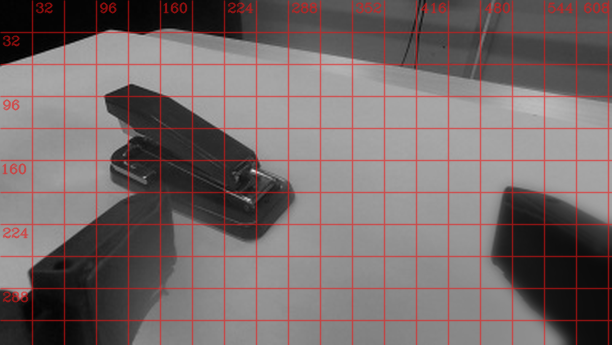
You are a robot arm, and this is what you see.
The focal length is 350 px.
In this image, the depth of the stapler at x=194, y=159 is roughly twenty centimetres.
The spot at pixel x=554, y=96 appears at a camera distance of thirty-seven centimetres.
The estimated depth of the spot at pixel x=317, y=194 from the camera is twenty-three centimetres.
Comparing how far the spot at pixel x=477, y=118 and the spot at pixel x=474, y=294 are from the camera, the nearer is the spot at pixel x=474, y=294.
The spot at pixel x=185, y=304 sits seventeen centimetres from the camera.
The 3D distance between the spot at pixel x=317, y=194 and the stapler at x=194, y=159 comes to eight centimetres.
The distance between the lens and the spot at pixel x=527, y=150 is twenty-six centimetres.
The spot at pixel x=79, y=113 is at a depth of thirty-three centimetres.
